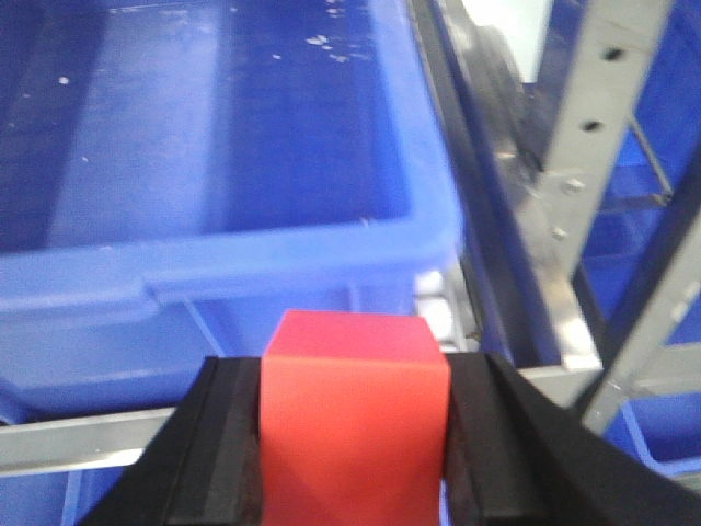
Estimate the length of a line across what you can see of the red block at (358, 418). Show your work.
Physical size ≈ 3.2 cm
Edge pixels: (261, 418), (446, 418)
Size in the image = 446 − 261 = 185 px
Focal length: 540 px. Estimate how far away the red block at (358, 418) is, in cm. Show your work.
Depth = focal length × physical size / size in the image = 540 × 3.2 / 185 = 9.3 cm
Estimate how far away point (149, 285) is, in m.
0.196
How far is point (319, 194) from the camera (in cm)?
43.1
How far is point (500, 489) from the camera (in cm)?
7.6
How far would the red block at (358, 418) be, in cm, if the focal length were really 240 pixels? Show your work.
Depth = focal length × physical size / size in the image = 240 × 3.2 / 185 = 4.2 cm
